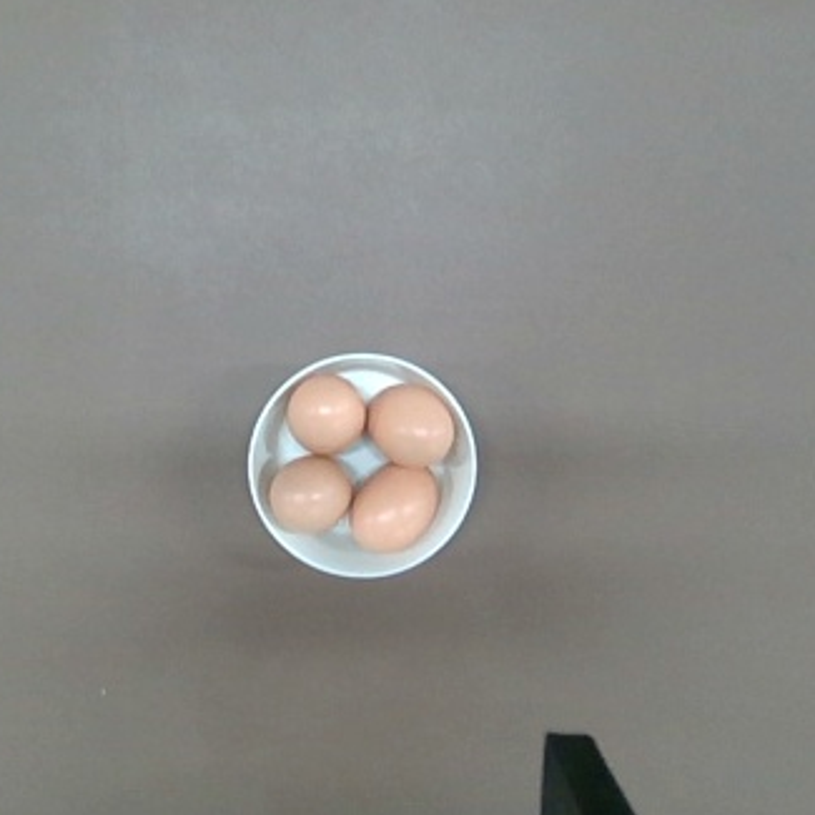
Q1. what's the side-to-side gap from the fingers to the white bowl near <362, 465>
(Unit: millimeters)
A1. right 32 millimeters

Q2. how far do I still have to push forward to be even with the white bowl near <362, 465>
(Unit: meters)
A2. roughly 0.368 meters

